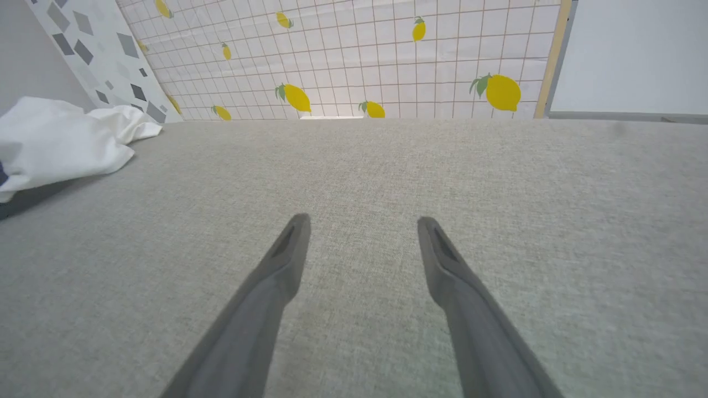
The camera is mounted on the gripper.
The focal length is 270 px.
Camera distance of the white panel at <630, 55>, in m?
approx. 0.667 m
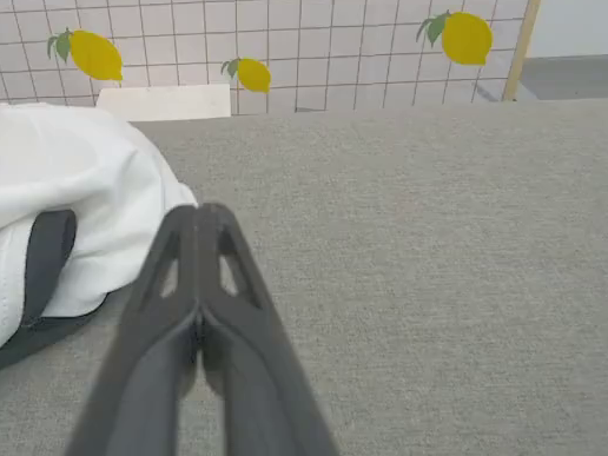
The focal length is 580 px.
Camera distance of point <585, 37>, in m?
approx. 1.211 m
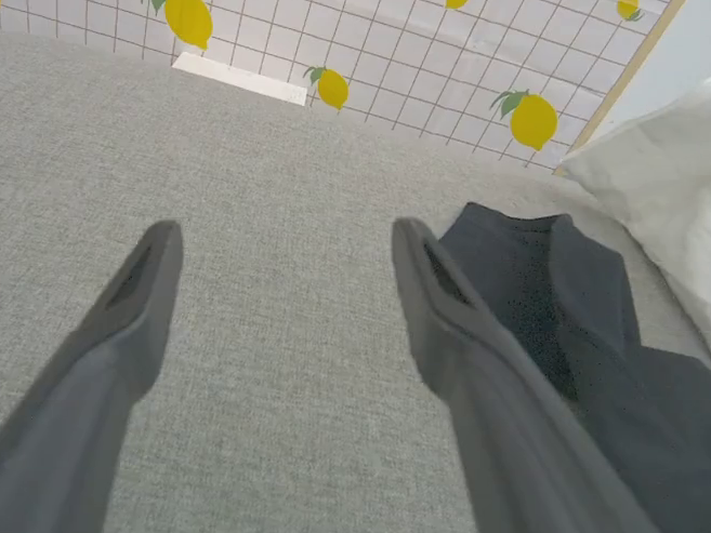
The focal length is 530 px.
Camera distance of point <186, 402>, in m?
approx. 0.182 m
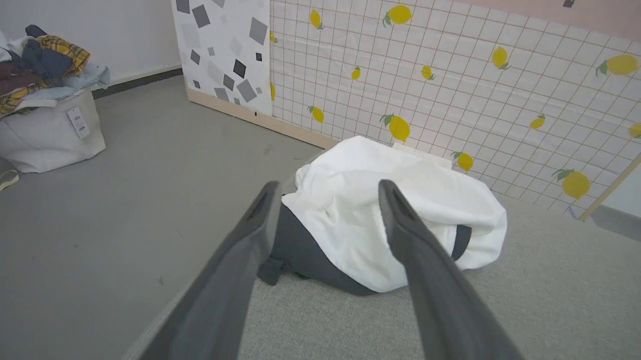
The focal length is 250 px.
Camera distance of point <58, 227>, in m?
approx. 0.719 m
